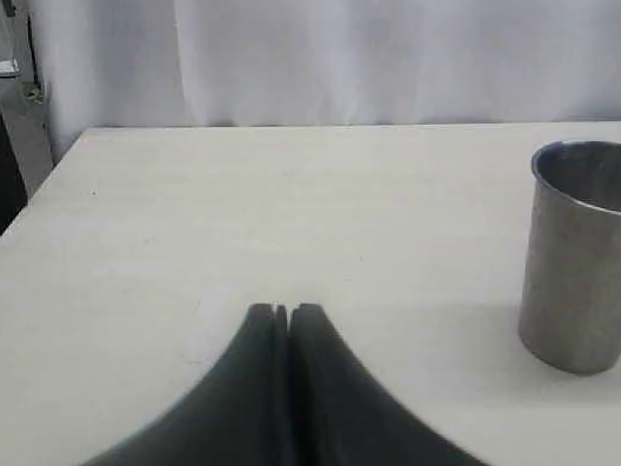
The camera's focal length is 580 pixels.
Question: i need the depth for the steel cup located at (591,258)
Use millimetres. A rough figure will do. Write numbers in words.
Answer: three hundred eight millimetres

Question: What distance separates point (445,92) from the camera? Use millimetres. A rough figure will do. Write numbers in words.
Answer: six hundred forty-two millimetres

Question: What's the camera depth reading for point (193,239)? Use millimetres. A rough figure will do. Write numbers in words.
Answer: four hundred sixty-nine millimetres

Question: dist the steel cup located at (591,258) to point (141,100)? Use millimetres. A rough figure will do. Write numbers in words.
Answer: four hundred eighty-six millimetres

